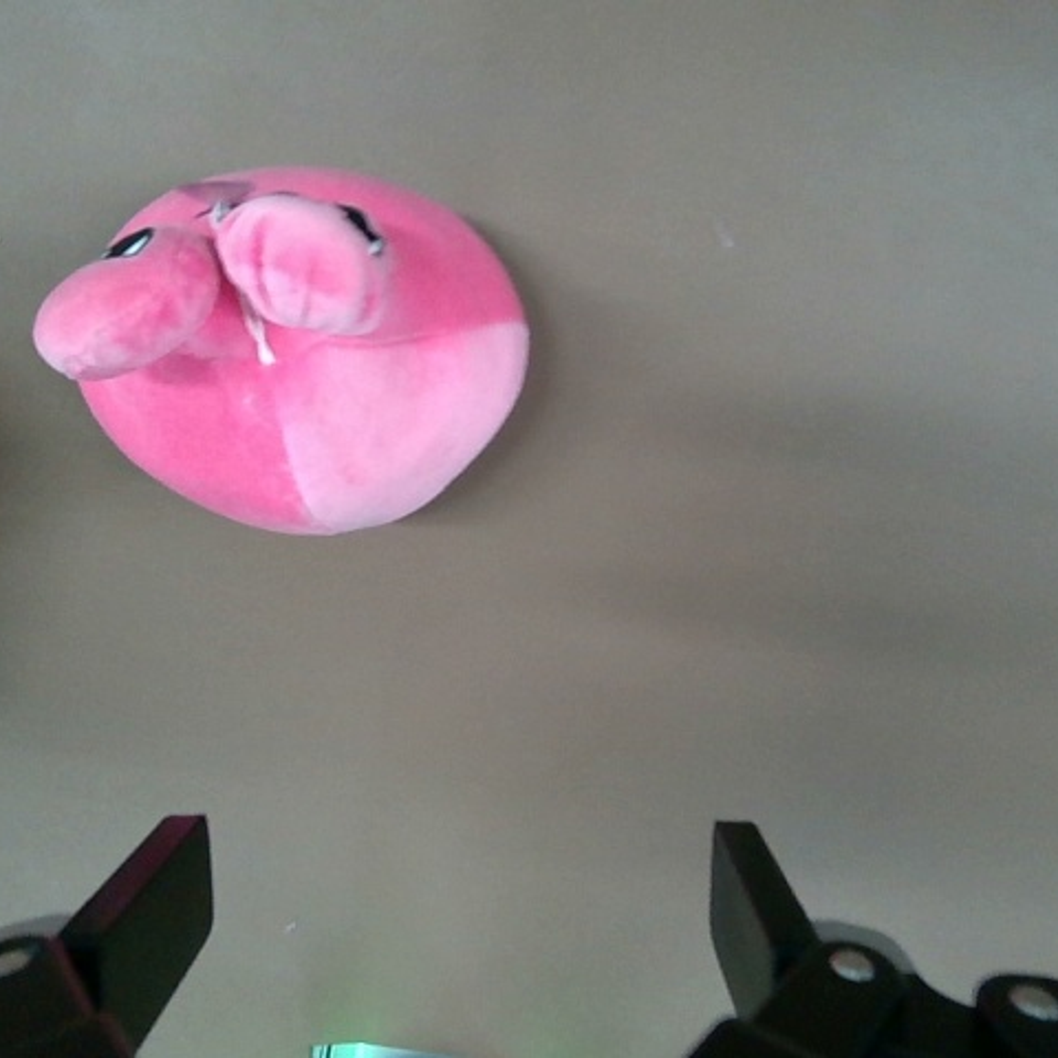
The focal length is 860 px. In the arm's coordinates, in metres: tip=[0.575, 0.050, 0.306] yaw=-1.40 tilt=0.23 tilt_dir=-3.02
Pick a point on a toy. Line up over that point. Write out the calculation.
Toy: at (294, 342)
Spot straight below the gripper: (506, 445)
Offset right in the image ≈ -0.067 m
Offset up in the image ≈ 0.074 m
Image right, in the arm's axes = (cos(yaw), sin(yaw)) = (cos(-1.40), sin(-1.40)) = (0.170, -0.985)
Image up, in the arm's axes = (-sin(yaw), cos(yaw)) = (0.985, 0.170)
Move = offset right × image right + offset up × image up = -0.067 × (0.170, -0.985) + 0.074 × (0.985, 0.170) = (0.061, 0.079) m
New position = tip + move = (0.575, 0.050) + (0.061, 0.079) = (0.636, 0.129) m
Length of the move = √(0.061² + 0.079²) = 0.100 m
Lined up before moving (within 0.02 m)? 0.100 ≥ 0.02, so no
